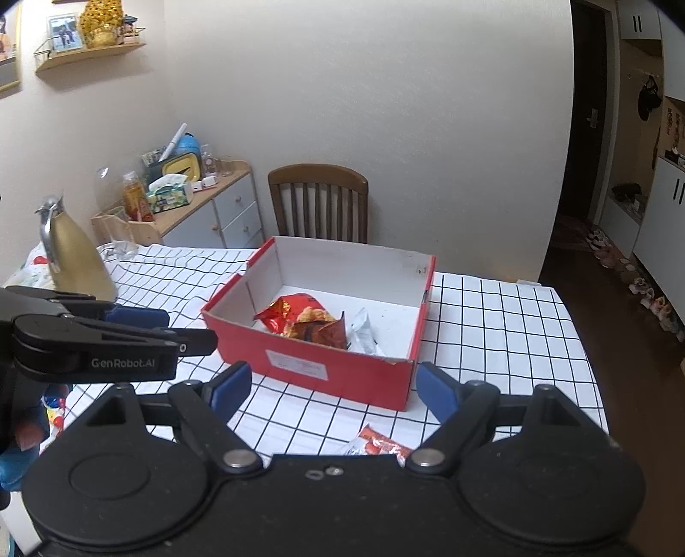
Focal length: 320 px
Q: Give me the depth of the sideboard seen at x=206, y=214. A rough figure will do. Tell me briefly.
A: I'd estimate 1015 mm.
Q: The red cardboard box seen at x=317, y=364 — depth? A rough figure will do. Tell me briefly.
A: Somewhere near 366 mm.
Q: I'd like the distance from the camera to the spot at pixel x=218, y=76. A rough figure will do. Tell me briefly.
A: Approximately 1025 mm.
Q: Which of the two, the gold jug seen at x=75, y=253 or the small red-and-white packet seen at x=377, y=446, is further from the camera? Tell me briefly.
A: That would be the gold jug.
Q: Depth reading at the dark orange packet seen at x=326, y=330? A rough figure will do. Tell me briefly.
A: That's 403 mm.
Q: distance camera the red snack bag seen at x=287, y=311
A rough figure will do. Tell me briefly.
A: The red snack bag seen at x=287, y=311 sits about 471 mm away.
Q: Any idea how far the dark orange packet seen at x=326, y=330 is from the red cardboard box seen at x=317, y=364? A rough figure will do. Tell me briefly.
A: That's roughly 52 mm.
Q: From the camera, how far is the spot at pixel x=546, y=355? A rough figure will do. Tell me briefly.
A: 416 mm from the camera.
